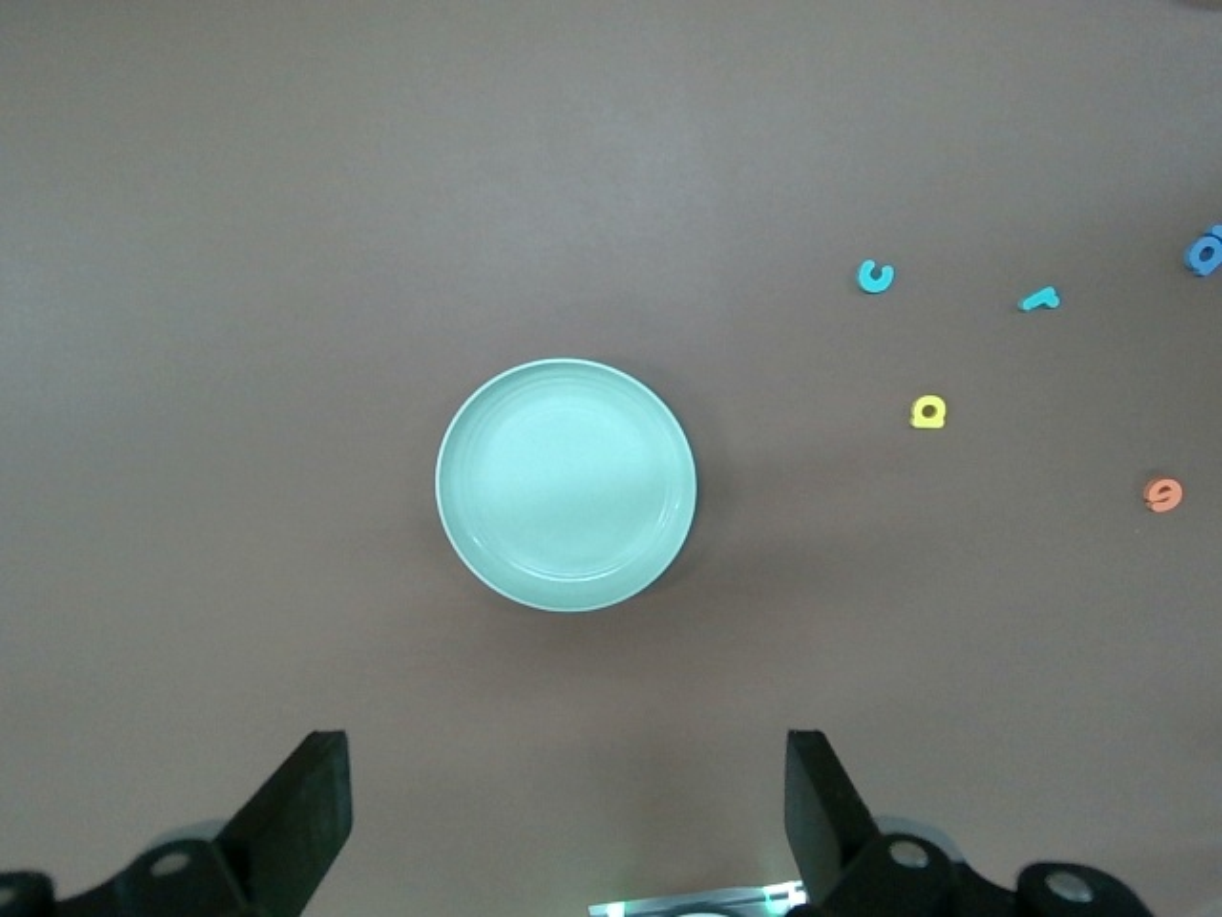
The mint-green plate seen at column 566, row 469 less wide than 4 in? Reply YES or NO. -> NO
